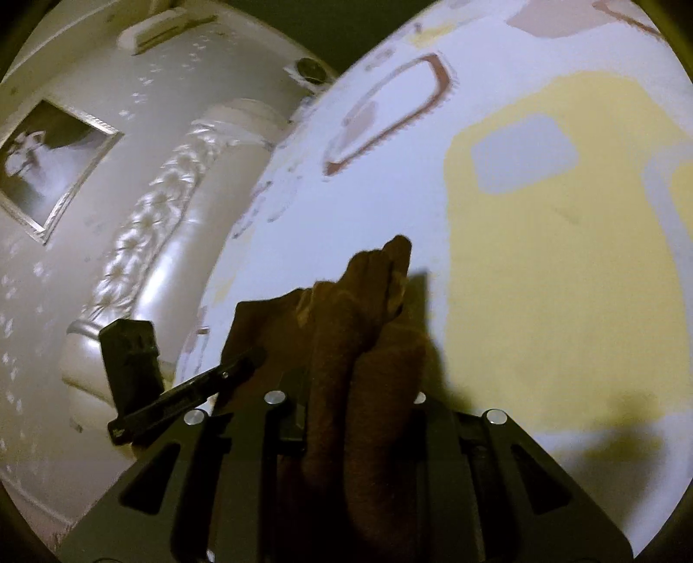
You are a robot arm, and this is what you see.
in the picture how much farther away the point at [265, 90] is than the point at [389, 432]
Answer in centimeters. Answer in JSON.
=> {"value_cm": 154.7}
in the picture how much farther away the point at [192, 109] is than the point at [549, 123]
Answer in centimeters. Answer in JSON.
=> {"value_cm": 120.4}
in the picture how much farther away the point at [189, 134] is than the point at [567, 202]
Answer in centimeters. Answer in JSON.
=> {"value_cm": 106.5}
What is the depth value of the point at [510, 152], in centimeters? Answer in JSON.
=> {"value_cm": 12.3}
